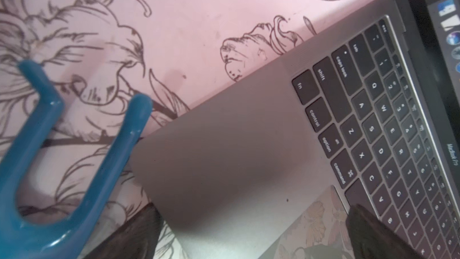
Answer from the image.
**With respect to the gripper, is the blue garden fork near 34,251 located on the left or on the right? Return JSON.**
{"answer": "left"}

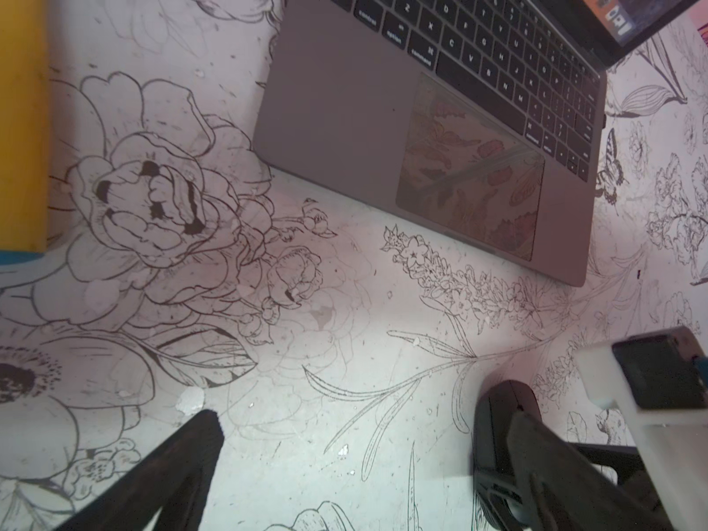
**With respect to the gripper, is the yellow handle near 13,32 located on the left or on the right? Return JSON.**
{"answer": "left"}

